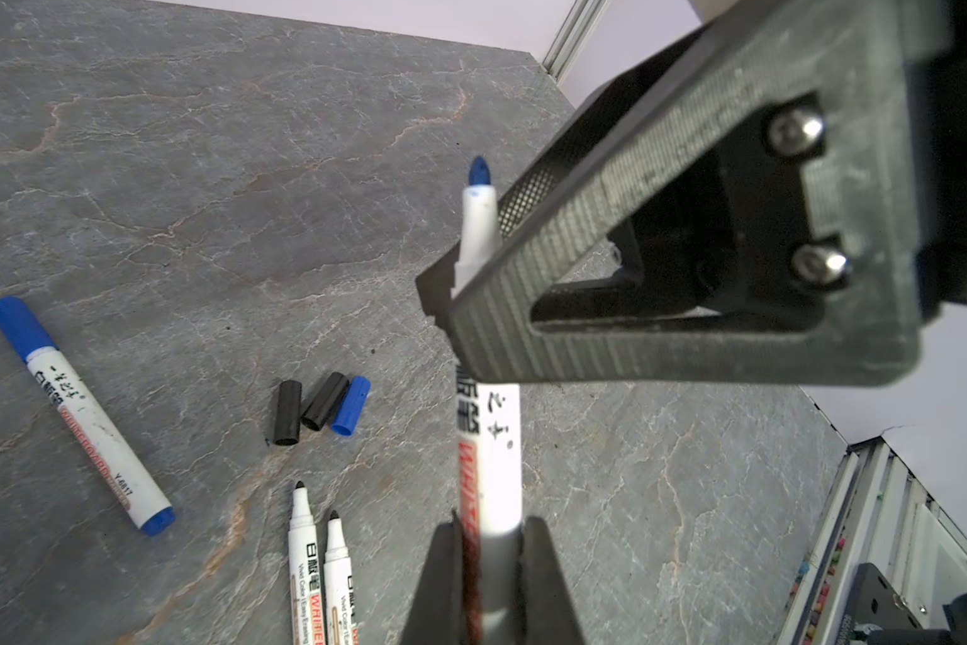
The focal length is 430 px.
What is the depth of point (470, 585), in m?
0.085
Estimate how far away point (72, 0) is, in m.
0.349
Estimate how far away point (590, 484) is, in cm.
32.8
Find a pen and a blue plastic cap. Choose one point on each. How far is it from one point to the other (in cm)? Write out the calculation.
Pen: pixel (118, 465), depth ≈ 20.2 cm
Blue plastic cap: pixel (165, 515), depth ≈ 20.2 cm
Difference across the image ≈ 3.1 cm
Depth difference = 20.2 − 20.2 = 0.0 cm
Total distance = √(difference across the image² + depth difference²) = √(3.1² + 0.0²) = 3.1 cm
